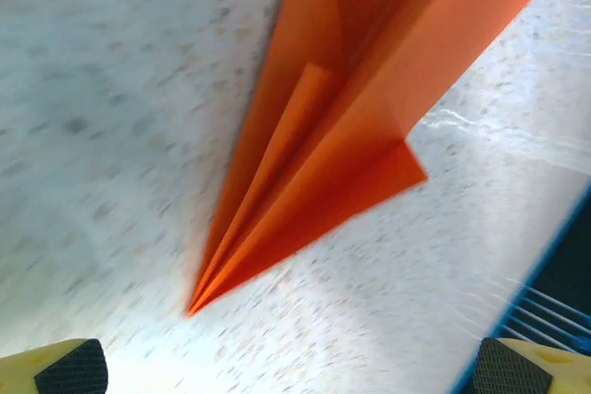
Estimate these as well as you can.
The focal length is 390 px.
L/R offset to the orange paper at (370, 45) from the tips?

Right: 2.9 cm

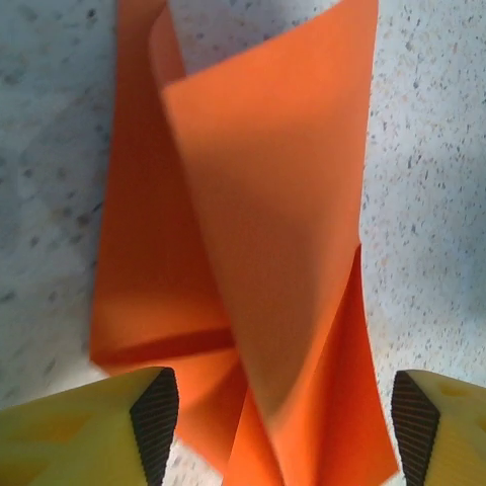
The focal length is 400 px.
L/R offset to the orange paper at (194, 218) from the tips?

Left: 2.7 cm

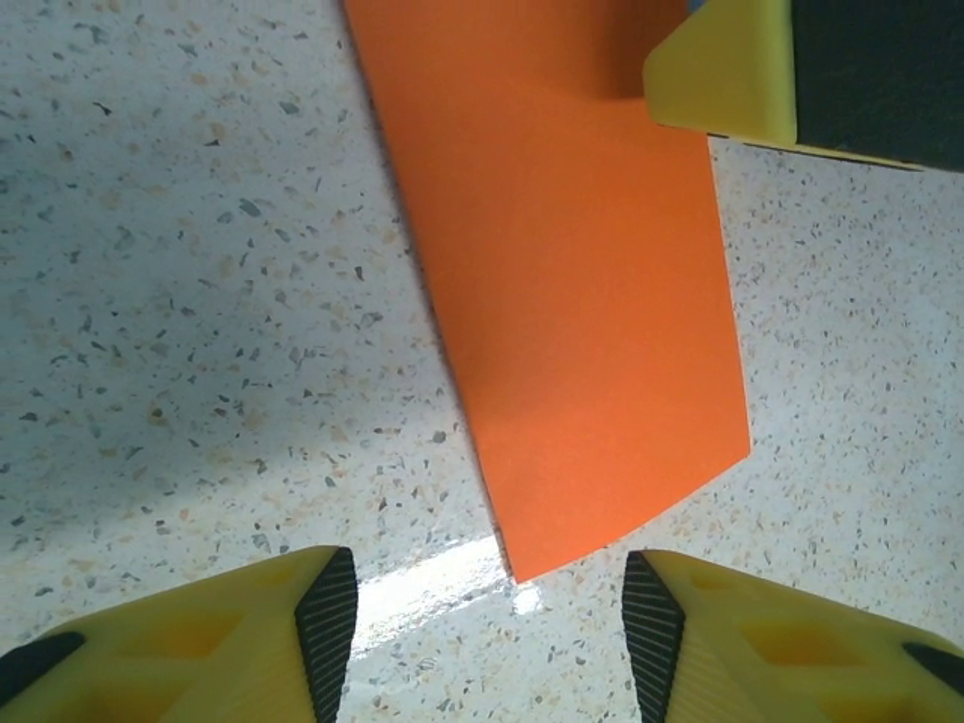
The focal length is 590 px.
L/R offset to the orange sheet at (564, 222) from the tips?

Right: 2.1 cm

